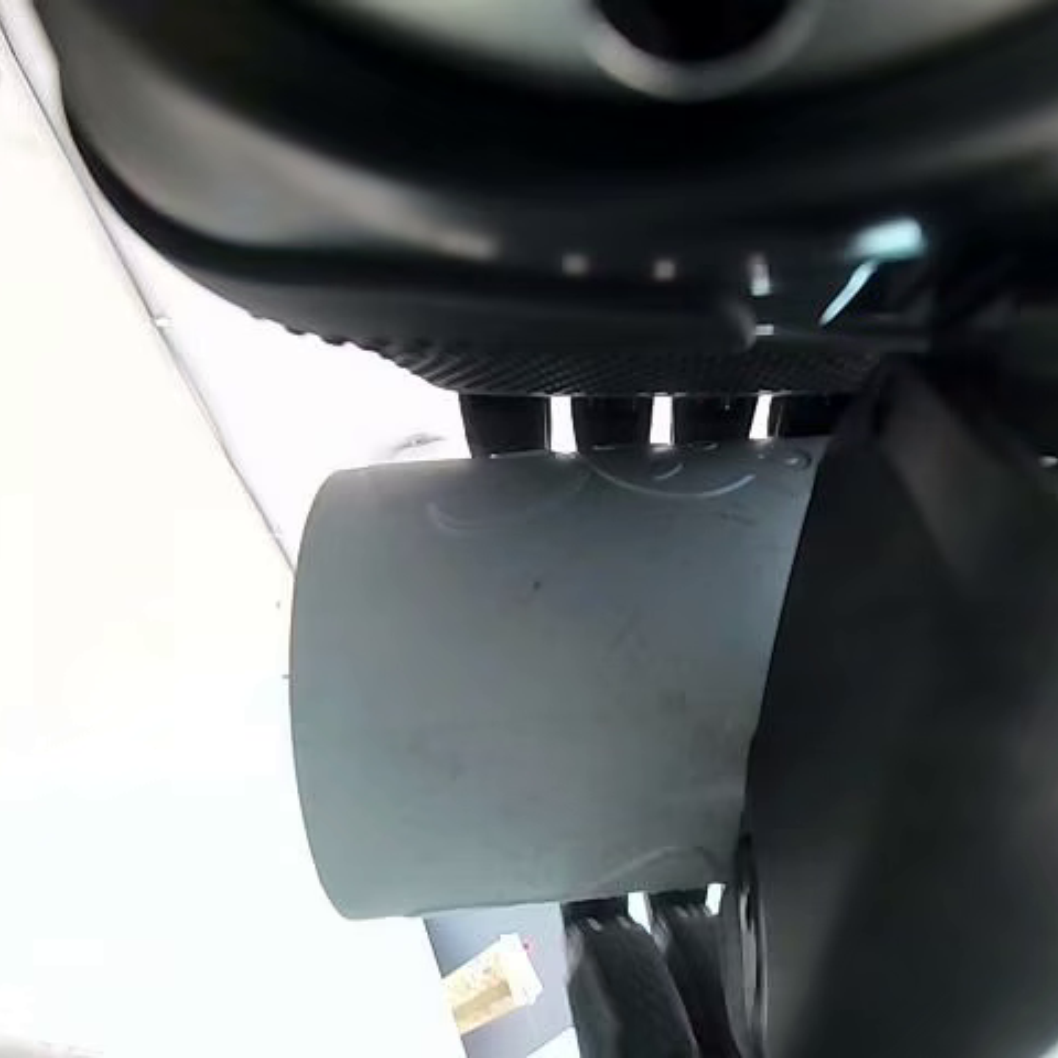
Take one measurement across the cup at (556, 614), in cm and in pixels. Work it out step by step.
Physical size ≈ 6.1 cm
Edge pixels: (549, 454), (571, 901)
Size in the image = sqrt((571 - 549)^2 + (901 - 454)^2) = 448 px
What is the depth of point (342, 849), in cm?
8.4
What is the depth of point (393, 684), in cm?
8.0
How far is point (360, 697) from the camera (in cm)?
8.0
